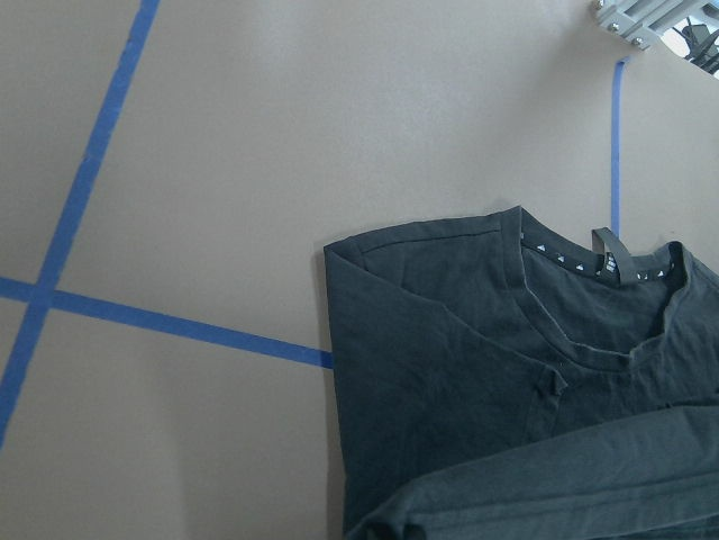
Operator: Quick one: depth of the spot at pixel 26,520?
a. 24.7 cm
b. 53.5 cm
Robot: a.
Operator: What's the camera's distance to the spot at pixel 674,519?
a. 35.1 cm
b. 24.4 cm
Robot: a.
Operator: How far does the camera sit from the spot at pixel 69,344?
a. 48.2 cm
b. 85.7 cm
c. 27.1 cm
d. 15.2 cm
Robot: c.
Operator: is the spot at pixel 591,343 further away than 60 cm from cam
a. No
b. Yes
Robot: a.
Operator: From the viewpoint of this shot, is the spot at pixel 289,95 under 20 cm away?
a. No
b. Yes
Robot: a.
